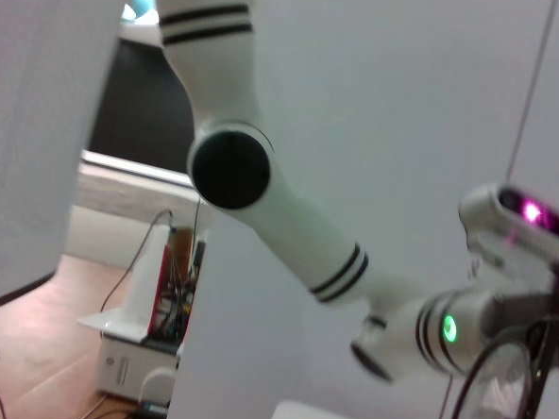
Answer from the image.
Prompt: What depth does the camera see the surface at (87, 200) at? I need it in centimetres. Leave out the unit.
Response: 251

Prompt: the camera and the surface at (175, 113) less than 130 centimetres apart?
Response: No

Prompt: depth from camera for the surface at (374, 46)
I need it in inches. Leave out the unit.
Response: 28

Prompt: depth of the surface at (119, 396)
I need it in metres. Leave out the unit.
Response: 1.63

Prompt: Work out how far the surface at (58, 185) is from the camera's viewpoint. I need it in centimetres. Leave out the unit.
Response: 25

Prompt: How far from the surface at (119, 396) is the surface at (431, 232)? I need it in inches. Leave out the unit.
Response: 49

